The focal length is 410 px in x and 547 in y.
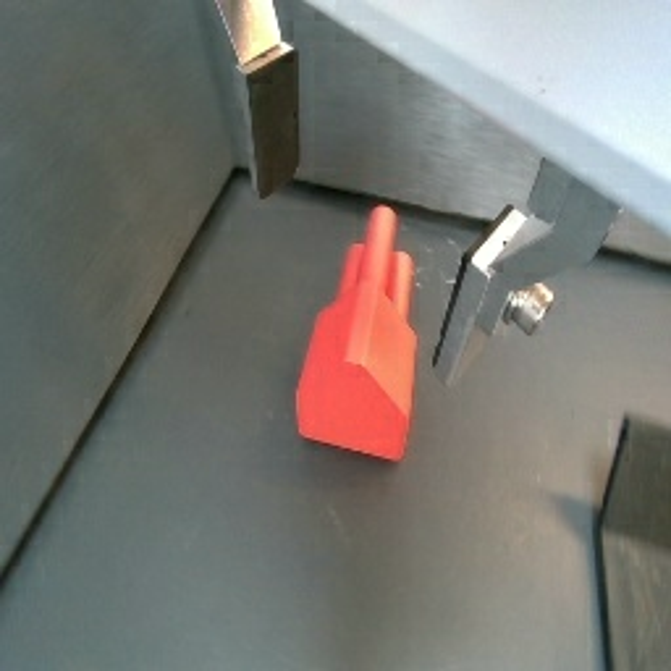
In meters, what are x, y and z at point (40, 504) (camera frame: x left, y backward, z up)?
(0.135, -0.191, -0.059)

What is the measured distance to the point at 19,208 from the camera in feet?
0.67

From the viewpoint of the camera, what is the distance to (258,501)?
0.20 metres

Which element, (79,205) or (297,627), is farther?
(79,205)

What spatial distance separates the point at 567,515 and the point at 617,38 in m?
0.18

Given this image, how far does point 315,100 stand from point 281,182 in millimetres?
147

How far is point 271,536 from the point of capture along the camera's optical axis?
0.621ft

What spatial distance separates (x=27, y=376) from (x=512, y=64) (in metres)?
0.22

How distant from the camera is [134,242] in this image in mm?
245

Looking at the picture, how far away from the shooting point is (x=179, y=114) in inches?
11.19

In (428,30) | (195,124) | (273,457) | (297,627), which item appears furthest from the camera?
(195,124)

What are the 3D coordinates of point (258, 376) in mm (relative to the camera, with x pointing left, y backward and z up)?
(39, -232, -16)

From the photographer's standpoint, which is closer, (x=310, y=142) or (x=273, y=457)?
(x=273, y=457)

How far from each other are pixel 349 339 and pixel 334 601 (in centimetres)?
8.5

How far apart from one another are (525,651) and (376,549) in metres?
0.07

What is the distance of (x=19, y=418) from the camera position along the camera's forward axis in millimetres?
190

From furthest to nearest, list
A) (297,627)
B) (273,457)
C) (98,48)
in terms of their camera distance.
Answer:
(98,48), (273,457), (297,627)

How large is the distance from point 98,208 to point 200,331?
0.252 ft

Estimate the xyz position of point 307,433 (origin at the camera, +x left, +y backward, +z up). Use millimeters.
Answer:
(10, -206, -36)

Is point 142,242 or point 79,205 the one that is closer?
point 79,205

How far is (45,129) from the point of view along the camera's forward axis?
0.22 m

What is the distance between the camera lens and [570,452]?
0.21 m

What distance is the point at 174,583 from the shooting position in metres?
0.18
